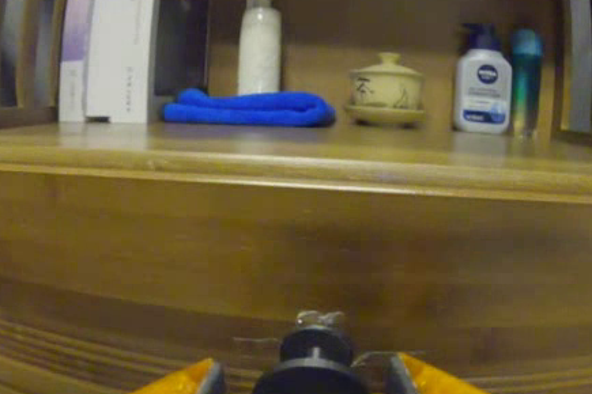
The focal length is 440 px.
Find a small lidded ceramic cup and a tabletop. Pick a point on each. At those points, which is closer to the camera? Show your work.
Small lidded ceramic cup: at (385, 88), depth ≈ 39.7 cm
Tabletop: at (296, 158), depth ≈ 16.1 cm
Depths: 16.1 < 39.7
Closer to the camera: tabletop
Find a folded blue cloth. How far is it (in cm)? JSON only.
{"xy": [247, 106], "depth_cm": 34.5}
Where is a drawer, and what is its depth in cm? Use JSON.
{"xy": [323, 280], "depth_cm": 15.3}
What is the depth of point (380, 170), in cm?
15.3
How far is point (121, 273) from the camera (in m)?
0.160
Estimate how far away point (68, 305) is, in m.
0.165
